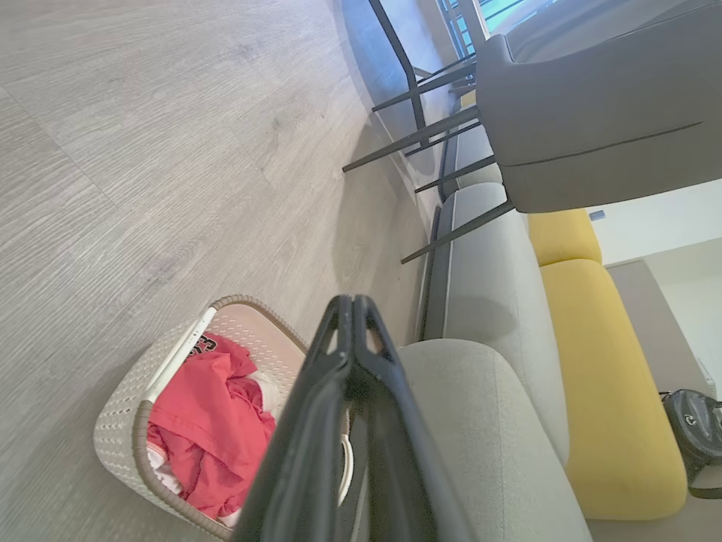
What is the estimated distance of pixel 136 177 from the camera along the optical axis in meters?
0.526

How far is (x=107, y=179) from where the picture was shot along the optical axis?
0.490 m

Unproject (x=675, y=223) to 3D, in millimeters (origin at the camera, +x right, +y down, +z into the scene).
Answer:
(1900, -289, 2143)

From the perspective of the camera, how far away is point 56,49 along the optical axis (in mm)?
469

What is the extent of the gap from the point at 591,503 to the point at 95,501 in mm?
1537

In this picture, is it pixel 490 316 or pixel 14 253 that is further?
pixel 490 316

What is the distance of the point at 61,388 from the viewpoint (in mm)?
391

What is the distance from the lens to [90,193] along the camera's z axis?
466mm

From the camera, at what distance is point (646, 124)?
0.752 m

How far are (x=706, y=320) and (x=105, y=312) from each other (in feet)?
8.536

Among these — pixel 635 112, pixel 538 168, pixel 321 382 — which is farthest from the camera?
pixel 538 168

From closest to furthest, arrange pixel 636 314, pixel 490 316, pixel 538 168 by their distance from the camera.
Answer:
pixel 538 168
pixel 490 316
pixel 636 314

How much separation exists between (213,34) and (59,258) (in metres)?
0.579

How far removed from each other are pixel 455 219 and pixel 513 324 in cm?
64.7

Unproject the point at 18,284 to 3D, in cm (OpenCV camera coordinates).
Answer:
(-36.6, 1.5, 37.8)

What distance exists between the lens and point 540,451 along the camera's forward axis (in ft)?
2.236

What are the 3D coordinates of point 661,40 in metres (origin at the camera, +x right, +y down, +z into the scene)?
(0.584, -0.448, 0.666)

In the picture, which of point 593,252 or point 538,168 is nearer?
point 538,168

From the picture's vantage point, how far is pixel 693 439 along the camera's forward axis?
135.9 cm

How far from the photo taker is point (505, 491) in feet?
1.779

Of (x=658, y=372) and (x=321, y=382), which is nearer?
(x=321, y=382)

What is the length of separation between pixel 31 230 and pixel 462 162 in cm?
178.7

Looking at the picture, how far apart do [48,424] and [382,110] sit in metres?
1.393
